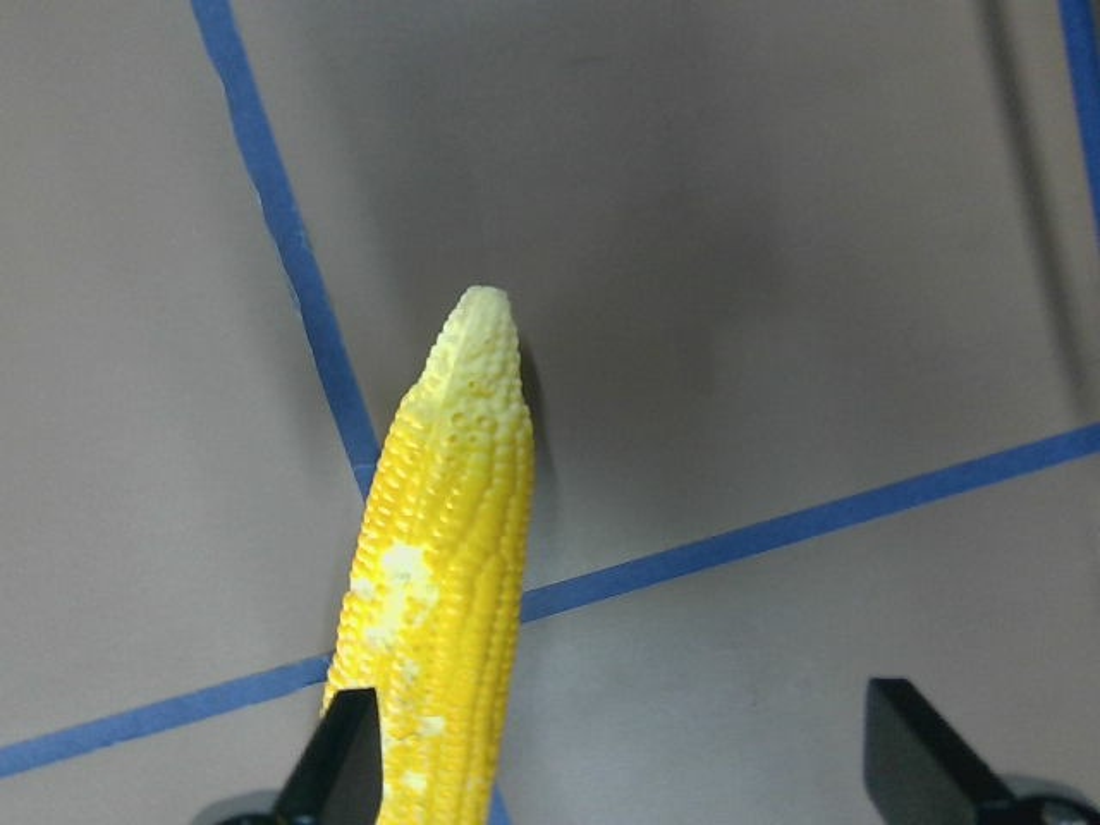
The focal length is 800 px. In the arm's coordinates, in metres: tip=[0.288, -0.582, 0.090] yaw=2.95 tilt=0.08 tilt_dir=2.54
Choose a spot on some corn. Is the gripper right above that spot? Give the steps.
Corn: at (430, 617)
Where the gripper would land: (574, 552)
Offset right in the picture ≈ -0.042 m
Offset up in the picture ≈ -0.002 m
Picture right, in the arm's axes = (cos(yaw), sin(yaw)) = (cos(2.95), sin(2.95)) = (-0.982, 0.190)
Picture up, in the arm's axes = (-sin(yaw), cos(yaw)) = (-0.190, -0.982)
Move = offset right × picture right + offset up × picture up = -0.042 × (-0.982, 0.190) + (-0.002) × (-0.190, -0.982) = (0.042, -0.006) m
New position = tip + move = (0.288, -0.582) + (0.042, -0.006) = (0.330, -0.588) m
Distance to move = √(0.042² + (-0.006)²) = 0.042 m
Lined up (within 0.02 m)? 0.042 ≥ 0.02, so no
